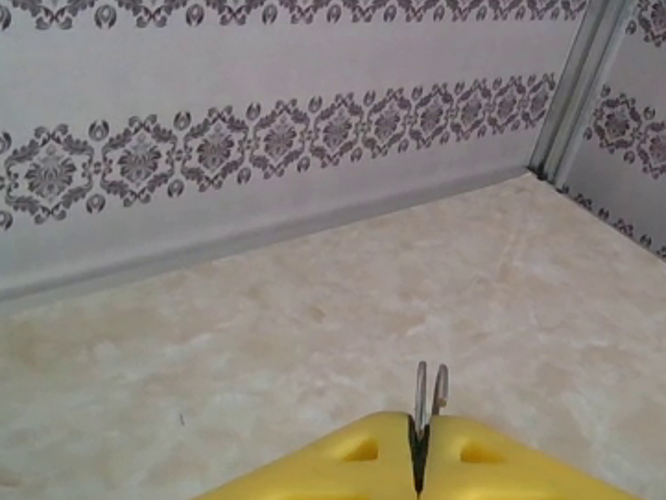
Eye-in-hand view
point (248, 119) z-depth:
55.8 centimetres
range to point (273, 327):
51.2 centimetres
extra camera distance point (523, 227) compared to point (126, 154):
18.5 centimetres
z offset point (303, 205) from point (91, 473):
25.6 centimetres
